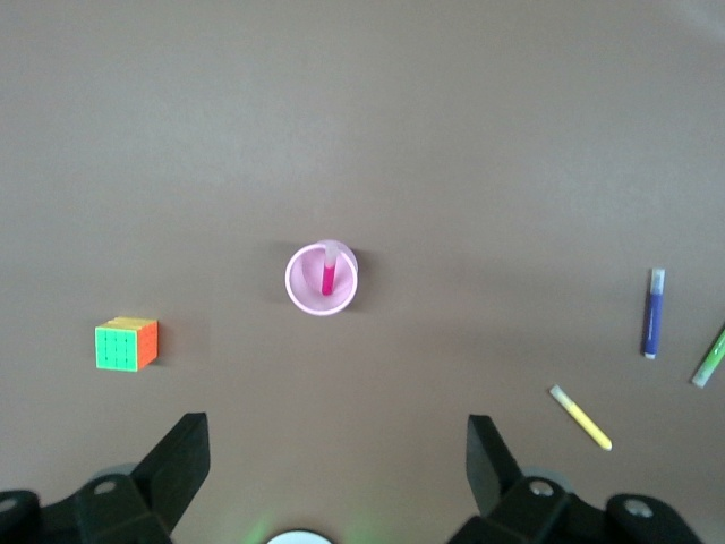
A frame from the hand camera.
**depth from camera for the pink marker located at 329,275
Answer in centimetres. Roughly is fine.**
The distance between the lens and the pink marker located at 329,275 is 60 cm.

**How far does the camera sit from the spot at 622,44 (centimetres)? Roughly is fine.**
The camera sees the spot at 622,44 at a depth of 59 cm.

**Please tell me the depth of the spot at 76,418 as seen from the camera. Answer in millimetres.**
The spot at 76,418 lies at roughly 695 mm from the camera.

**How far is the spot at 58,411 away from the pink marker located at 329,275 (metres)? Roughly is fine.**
The actual distance between the spot at 58,411 and the pink marker located at 329,275 is close to 0.50 m.

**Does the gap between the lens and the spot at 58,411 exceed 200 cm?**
Nope.

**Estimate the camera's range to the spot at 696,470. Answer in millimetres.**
The spot at 696,470 lies at roughly 682 mm from the camera.

